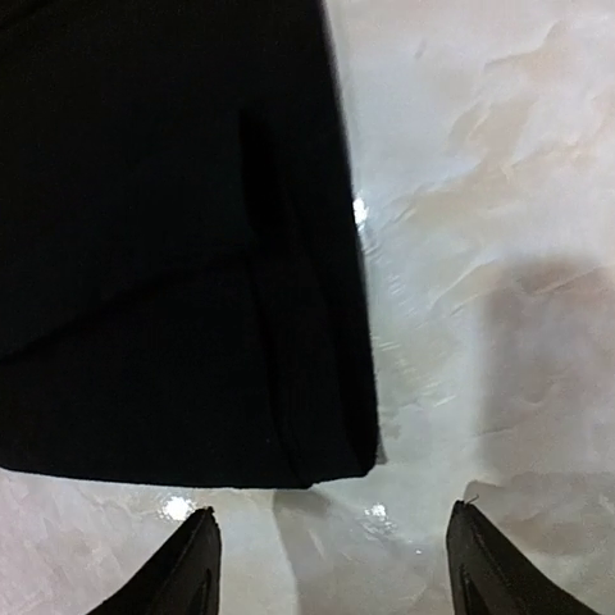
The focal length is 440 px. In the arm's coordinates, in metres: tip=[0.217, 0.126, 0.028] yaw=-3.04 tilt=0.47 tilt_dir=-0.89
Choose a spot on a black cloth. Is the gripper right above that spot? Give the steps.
Black cloth: at (142, 306)
Spot straight below the gripper: (354, 492)
Gap right in the image ≈ -0.063 m
Gap up in the image ≈ 0.053 m
Image right, in the arm's axes = (cos(yaw), sin(yaw)) = (cos(-3.04), sin(-3.04)) = (-0.995, -0.101)
Image up, in the arm's axes = (-sin(yaw), cos(yaw)) = (0.101, -0.995)
Move = gap right × image right + gap up × image up = -0.063 × (-0.995, -0.101) + 0.053 × (0.101, -0.995) = (0.068, -0.046) m
Goal = tip + move = (0.217, 0.126) + (0.068, -0.046) = (0.285, 0.080) m
Distance to move = √(0.068² + (-0.046)²) = 0.082 m
Lined up (within 0.02 m)? 0.082 ≥ 0.02, so no
